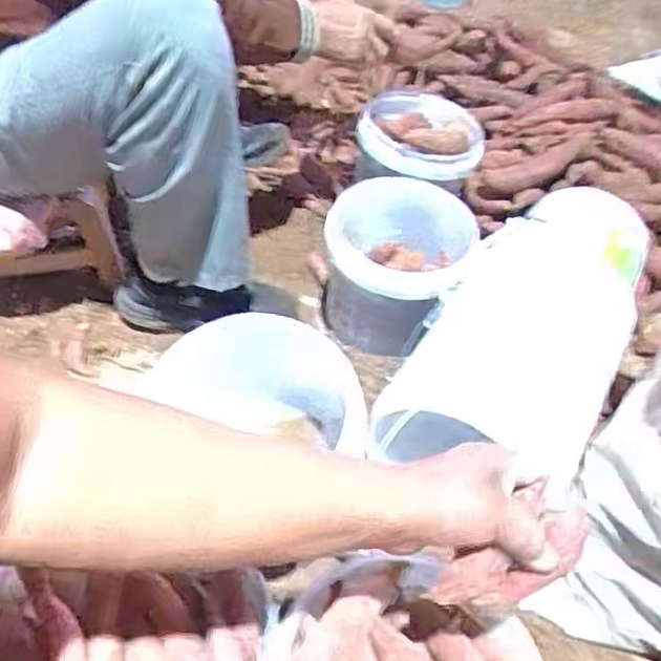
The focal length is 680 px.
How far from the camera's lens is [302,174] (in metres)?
1.312

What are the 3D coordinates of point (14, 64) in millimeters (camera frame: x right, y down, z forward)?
(-363, -306, 776)

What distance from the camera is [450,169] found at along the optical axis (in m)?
1.066

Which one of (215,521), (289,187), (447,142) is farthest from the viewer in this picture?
(289,187)

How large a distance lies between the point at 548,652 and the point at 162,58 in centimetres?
72.0

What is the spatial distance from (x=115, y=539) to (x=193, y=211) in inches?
21.94

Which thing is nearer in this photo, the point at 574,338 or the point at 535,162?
the point at 574,338

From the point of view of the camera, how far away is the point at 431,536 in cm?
40.2

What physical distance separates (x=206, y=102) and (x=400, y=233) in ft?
1.437

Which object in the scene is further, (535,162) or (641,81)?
(641,81)

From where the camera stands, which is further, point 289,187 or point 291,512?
point 289,187

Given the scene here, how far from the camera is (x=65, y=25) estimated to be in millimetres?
742

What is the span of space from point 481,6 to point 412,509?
7.658ft

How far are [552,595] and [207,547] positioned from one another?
48.9cm

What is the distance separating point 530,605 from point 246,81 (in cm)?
127.1

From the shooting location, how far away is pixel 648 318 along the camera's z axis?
108.6 cm

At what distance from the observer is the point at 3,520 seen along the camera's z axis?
0.312 m

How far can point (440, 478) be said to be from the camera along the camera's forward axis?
0.407 meters

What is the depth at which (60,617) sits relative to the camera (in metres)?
0.494

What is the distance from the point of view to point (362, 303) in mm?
946

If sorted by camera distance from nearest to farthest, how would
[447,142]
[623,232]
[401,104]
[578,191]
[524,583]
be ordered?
1. [524,583]
2. [623,232]
3. [578,191]
4. [447,142]
5. [401,104]

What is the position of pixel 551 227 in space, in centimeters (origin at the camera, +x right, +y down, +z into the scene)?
(28.2, -13.2, 86.4)

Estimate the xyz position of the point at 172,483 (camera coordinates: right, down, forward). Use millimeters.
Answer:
(-81, 79, 348)
